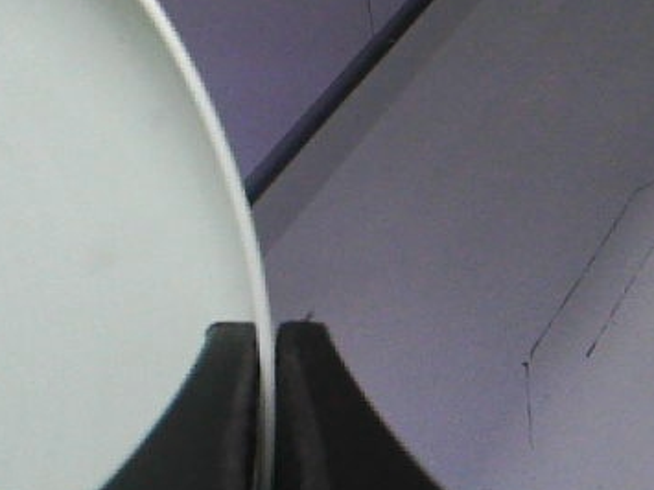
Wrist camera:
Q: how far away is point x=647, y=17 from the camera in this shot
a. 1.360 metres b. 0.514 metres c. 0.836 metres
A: a.
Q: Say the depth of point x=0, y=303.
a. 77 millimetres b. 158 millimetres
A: b.
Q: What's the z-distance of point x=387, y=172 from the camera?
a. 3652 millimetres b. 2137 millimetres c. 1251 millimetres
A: c.
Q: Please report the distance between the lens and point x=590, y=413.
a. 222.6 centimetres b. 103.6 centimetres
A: b.
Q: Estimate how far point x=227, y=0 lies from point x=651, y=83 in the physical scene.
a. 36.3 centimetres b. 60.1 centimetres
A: b.
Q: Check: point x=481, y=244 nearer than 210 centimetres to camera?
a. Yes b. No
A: a.
